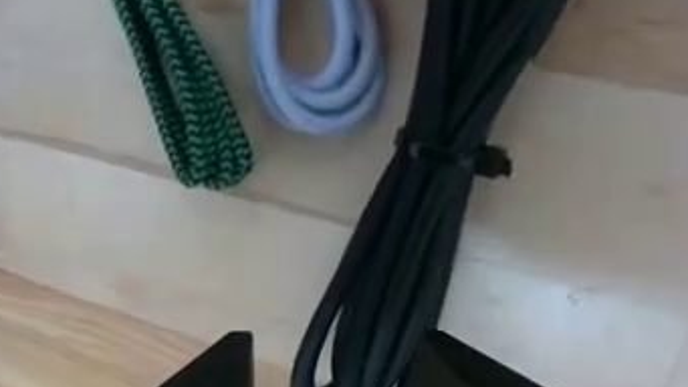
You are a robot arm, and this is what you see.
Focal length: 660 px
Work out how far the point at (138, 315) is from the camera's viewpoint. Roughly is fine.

18 cm.

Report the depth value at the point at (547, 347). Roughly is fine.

15 cm.

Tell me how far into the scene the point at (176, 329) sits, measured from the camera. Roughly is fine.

18 cm.

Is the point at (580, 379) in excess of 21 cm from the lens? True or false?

False.

